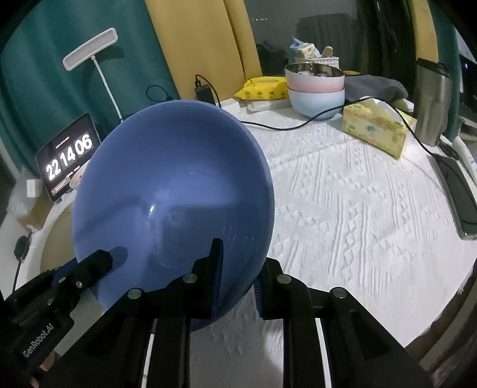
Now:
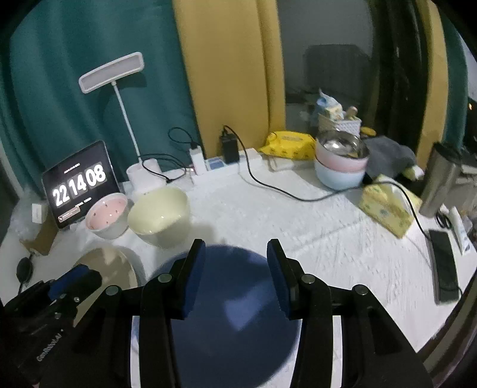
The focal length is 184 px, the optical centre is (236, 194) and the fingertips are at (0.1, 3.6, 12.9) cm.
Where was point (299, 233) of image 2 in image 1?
[273, 156]
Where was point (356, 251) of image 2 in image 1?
[343, 169]
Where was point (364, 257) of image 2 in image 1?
[354, 175]
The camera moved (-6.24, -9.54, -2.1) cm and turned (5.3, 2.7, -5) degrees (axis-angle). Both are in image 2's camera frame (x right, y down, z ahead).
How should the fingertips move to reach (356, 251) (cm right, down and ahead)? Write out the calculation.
In image 1: (343, 169)
Lens distortion: too large to triangulate
Estimated depth ≈ 24.5 cm
Right of the camera ≈ 19.7 cm
Down from the camera ≈ 9.3 cm
Offset = (right, down, depth) − fingertips = (19.7, 9.3, 24.5) − (0.1, 3.6, 12.9) = (19.6, 5.7, 11.6) cm
Between the fingers? no
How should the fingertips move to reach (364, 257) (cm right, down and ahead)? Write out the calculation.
In image 1: (354, 175)
Lens distortion: too large to triangulate
Estimated depth ≈ 23.4 cm
Right of the camera ≈ 20.8 cm
Down from the camera ≈ 10.1 cm
Offset = (right, down, depth) − fingertips = (20.8, 10.1, 23.4) − (0.1, 3.6, 12.9) = (20.7, 6.5, 10.5) cm
Between the fingers? no
